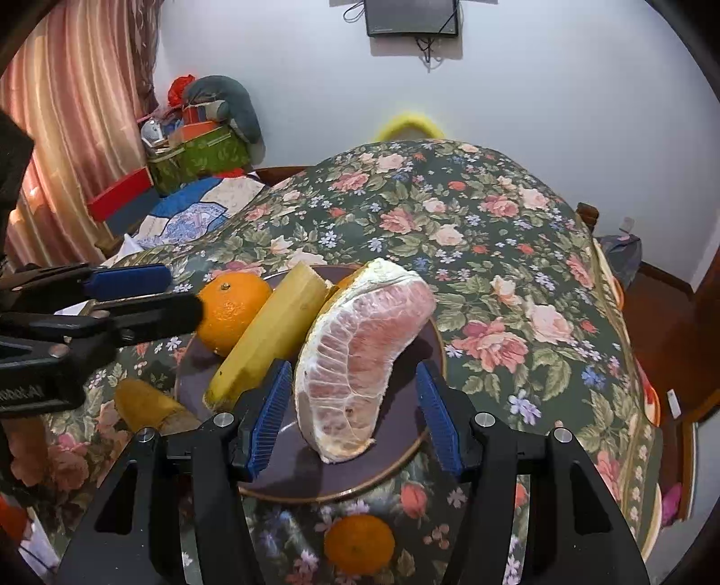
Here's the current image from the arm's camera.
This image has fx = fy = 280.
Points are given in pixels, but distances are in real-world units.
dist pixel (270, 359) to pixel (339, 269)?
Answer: ~11.9 cm
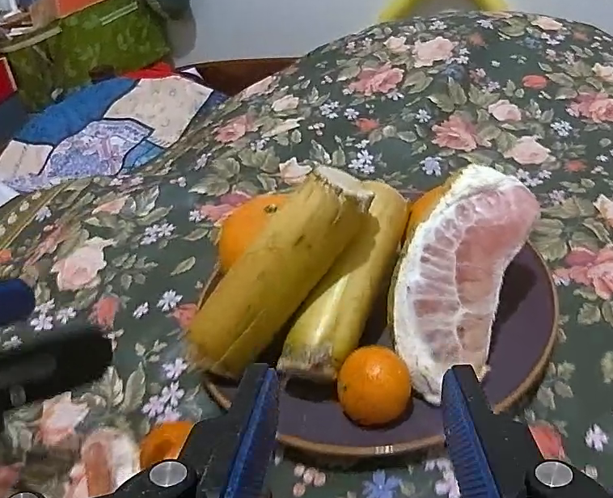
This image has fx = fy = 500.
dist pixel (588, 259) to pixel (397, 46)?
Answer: ~40.1 cm
